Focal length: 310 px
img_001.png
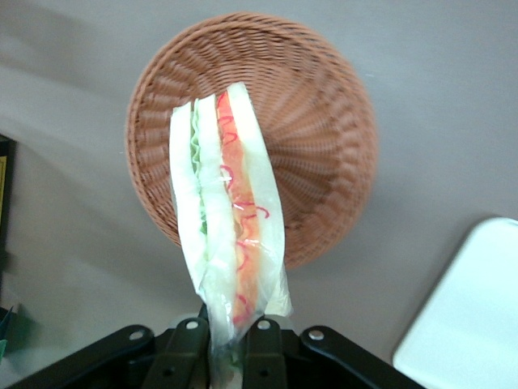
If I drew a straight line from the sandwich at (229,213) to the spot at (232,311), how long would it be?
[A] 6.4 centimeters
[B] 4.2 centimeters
[B] 4.2 centimeters
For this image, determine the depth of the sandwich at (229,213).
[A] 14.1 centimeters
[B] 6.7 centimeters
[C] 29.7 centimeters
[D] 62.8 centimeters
[A] 14.1 centimeters
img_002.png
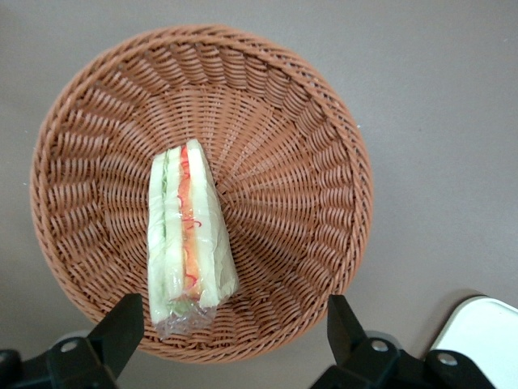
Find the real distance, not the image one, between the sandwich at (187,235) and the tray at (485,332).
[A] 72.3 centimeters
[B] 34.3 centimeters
[B] 34.3 centimeters
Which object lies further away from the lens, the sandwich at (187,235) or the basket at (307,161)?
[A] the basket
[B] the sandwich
[A] the basket
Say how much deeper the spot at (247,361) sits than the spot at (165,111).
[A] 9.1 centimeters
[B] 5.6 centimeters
[B] 5.6 centimeters
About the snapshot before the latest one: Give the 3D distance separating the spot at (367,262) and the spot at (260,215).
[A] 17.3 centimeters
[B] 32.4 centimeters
[B] 32.4 centimeters
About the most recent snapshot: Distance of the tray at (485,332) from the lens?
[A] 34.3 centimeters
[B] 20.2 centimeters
[A] 34.3 centimeters
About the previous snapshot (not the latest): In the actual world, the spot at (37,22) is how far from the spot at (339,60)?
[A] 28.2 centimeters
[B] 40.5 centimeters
[B] 40.5 centimeters
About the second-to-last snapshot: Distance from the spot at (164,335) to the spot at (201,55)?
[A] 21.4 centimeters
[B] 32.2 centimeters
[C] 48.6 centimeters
[B] 32.2 centimeters
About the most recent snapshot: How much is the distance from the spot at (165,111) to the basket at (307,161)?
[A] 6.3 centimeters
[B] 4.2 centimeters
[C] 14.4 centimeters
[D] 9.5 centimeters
[C] 14.4 centimeters
